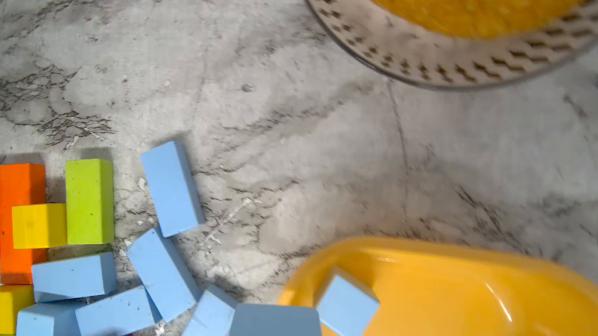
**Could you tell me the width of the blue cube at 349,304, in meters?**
~0.034 m

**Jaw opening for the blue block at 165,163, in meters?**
~0.032 m

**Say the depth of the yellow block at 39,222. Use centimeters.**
~20.9 cm

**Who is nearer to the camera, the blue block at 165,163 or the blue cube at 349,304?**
The blue cube

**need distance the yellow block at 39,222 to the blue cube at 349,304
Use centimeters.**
~22.2 cm

